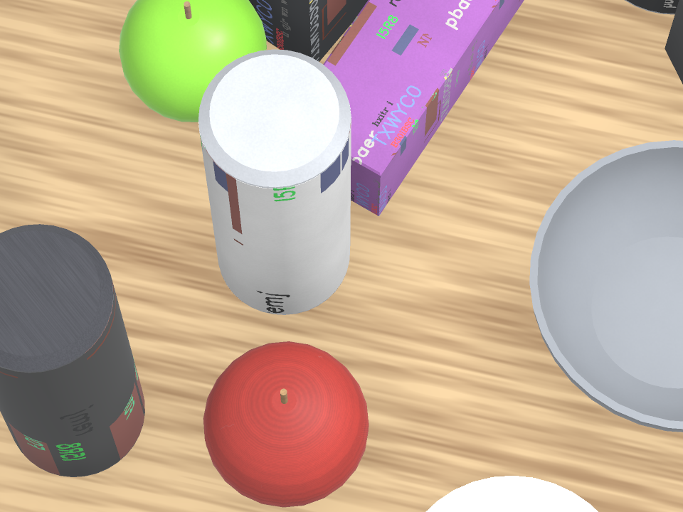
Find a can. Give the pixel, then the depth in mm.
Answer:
(278, 178), 738 mm

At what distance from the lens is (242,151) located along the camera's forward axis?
739 mm

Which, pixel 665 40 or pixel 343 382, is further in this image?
pixel 665 40

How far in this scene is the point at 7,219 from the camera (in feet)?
2.873

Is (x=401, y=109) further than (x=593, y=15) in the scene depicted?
No

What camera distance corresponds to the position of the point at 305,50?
2.906 ft

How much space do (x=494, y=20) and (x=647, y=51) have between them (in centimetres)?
7.1

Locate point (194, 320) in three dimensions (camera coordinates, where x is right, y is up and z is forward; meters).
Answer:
(-0.059, -0.026, 0.859)

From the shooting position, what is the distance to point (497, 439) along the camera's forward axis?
0.841 m

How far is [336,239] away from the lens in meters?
0.811

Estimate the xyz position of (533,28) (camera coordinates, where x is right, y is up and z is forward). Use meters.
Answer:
(0.081, 0.096, 0.908)

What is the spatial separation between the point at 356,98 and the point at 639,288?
0.136 meters

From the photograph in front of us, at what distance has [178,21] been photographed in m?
0.847

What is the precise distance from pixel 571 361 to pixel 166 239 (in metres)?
0.171

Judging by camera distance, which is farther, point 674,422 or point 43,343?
point 674,422

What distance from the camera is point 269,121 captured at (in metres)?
0.744

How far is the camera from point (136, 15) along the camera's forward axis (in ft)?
2.814

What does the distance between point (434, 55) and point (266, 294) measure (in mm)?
117
